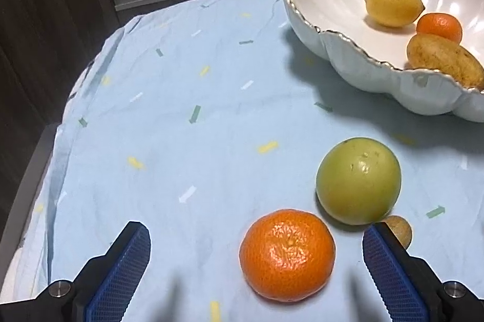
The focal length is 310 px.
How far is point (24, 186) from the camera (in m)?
0.735
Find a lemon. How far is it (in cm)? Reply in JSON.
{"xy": [391, 0], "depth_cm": 26.8}
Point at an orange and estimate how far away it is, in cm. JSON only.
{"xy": [289, 249], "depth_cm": 12.9}
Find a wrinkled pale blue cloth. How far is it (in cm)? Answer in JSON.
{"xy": [203, 120], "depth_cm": 23.2}
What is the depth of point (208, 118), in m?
0.233
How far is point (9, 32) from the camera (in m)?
0.612
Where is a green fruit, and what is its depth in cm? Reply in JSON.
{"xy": [360, 173], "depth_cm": 14.7}
